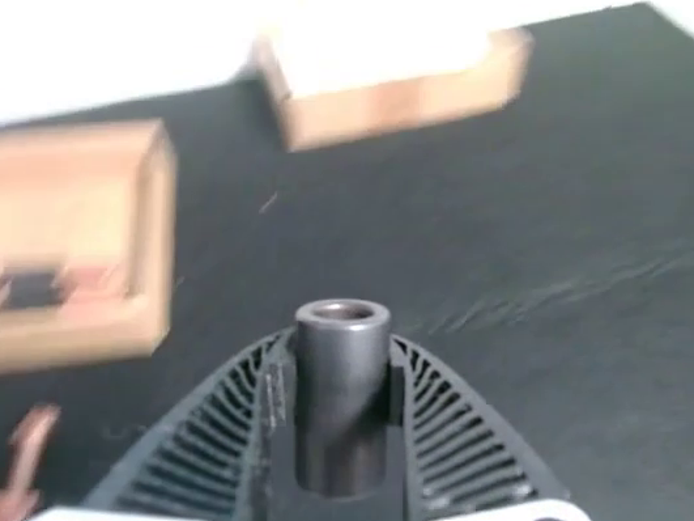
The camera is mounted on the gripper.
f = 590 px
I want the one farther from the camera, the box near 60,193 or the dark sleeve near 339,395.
the box

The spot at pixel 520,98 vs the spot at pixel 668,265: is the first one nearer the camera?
no

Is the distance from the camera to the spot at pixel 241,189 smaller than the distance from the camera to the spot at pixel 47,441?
no

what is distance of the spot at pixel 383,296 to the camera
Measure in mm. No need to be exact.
around 375 mm

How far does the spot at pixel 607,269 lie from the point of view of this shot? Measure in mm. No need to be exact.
around 383 mm

